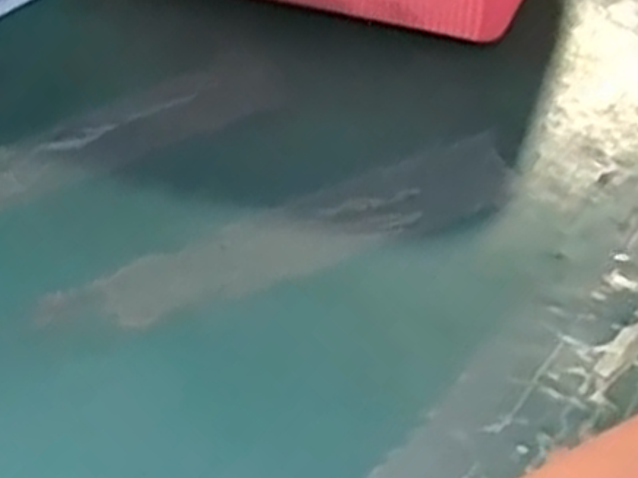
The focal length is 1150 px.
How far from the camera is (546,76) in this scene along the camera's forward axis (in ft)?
1.960

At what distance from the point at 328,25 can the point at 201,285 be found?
7.84 inches

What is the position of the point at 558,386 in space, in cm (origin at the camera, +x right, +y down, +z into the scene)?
(9.1, 5.6, 45.8)

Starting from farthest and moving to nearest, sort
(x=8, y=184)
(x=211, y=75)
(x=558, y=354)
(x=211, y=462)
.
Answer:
(x=211, y=75), (x=8, y=184), (x=558, y=354), (x=211, y=462)

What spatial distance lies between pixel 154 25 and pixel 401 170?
0.543ft

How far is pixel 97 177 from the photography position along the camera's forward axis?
0.527 m

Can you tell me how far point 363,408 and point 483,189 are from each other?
140 millimetres

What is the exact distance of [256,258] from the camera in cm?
49.3

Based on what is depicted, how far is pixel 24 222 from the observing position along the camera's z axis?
0.505 meters

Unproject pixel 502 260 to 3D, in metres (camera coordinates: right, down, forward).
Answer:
(0.078, 0.009, 0.507)

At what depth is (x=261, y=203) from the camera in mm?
518

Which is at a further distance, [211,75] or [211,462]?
[211,75]

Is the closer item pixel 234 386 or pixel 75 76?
pixel 234 386

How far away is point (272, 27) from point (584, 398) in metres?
0.265

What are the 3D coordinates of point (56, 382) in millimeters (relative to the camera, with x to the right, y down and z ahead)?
(-102, 56, 439)

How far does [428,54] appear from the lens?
60.5 cm

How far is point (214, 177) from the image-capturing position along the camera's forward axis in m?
0.528

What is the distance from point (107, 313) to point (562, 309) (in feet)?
0.613

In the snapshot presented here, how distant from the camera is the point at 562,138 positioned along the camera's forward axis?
22.22 inches

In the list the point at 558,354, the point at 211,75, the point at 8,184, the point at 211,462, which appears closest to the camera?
the point at 211,462

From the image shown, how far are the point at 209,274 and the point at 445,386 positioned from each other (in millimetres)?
107

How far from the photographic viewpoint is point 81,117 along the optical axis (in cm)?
55.5

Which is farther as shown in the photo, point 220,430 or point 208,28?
point 208,28
